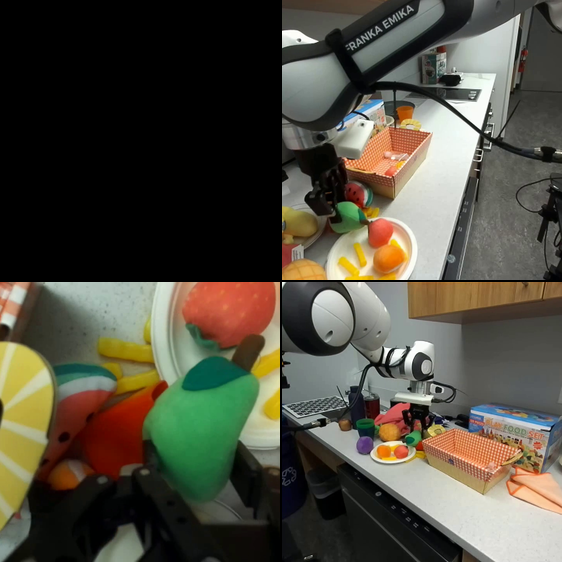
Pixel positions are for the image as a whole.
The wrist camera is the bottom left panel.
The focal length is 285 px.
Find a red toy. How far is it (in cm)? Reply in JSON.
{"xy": [120, 434], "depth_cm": 17.7}
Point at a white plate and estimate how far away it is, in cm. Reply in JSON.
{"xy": [165, 355], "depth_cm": 18.9}
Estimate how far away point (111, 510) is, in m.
0.116
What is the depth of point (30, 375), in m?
0.100
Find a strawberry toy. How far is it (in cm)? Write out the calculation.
Location: (231, 308)
Edge pixels: (183, 316), (272, 316)
Apparent size = 272 − 183 = 89 px
True size ≈ 5.1 cm
Distance = focal length × true size / apparent size = 285 × 5.1 / 89 = 16.3 cm
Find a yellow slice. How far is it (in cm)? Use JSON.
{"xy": [31, 410], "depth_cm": 9.8}
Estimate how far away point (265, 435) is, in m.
0.213
